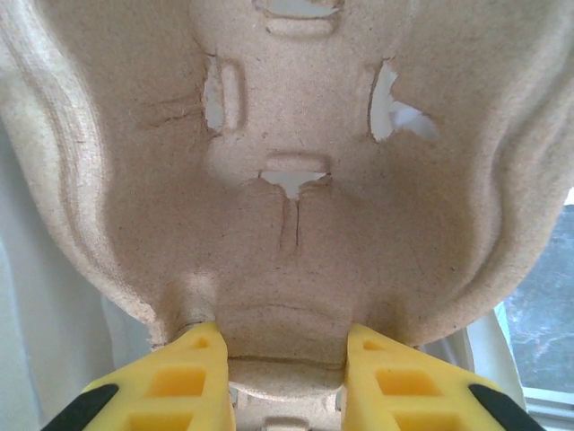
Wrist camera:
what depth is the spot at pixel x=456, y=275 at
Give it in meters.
The spot at pixel x=456, y=275 appears at a camera distance of 0.08 meters.
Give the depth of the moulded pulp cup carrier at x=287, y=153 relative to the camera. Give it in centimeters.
The distance between the lens and the moulded pulp cup carrier at x=287, y=153 is 11 centimeters.
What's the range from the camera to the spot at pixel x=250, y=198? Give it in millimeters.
Along the camera's viewing axis, the spot at pixel x=250, y=198 is 110 millimeters out.
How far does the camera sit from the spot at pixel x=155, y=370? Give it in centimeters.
The spot at pixel x=155, y=370 appears at a camera distance of 7 centimeters.
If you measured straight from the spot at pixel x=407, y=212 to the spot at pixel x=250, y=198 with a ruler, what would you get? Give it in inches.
The distance from the spot at pixel x=407, y=212 to the spot at pixel x=250, y=198 is 2 inches.
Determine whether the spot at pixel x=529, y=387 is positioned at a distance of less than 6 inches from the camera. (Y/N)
N
